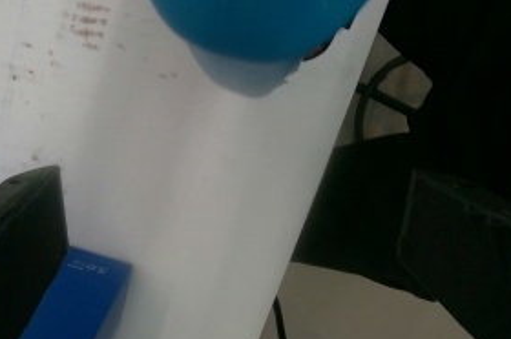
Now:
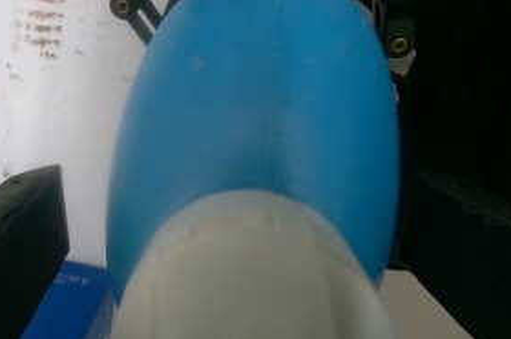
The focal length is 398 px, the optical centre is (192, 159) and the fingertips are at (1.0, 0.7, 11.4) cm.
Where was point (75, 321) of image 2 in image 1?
[92, 306]
